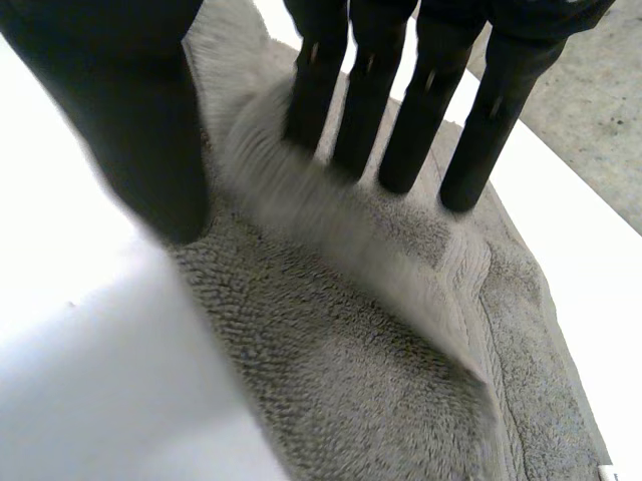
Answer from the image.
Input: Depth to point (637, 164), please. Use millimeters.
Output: 507 mm.
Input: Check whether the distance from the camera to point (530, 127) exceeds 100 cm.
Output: No.
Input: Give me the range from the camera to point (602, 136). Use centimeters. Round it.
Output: 52 cm.
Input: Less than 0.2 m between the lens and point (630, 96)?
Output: No.
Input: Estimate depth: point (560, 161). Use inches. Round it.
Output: 21 in.
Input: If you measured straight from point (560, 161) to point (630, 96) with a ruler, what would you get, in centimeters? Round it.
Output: 11 cm.
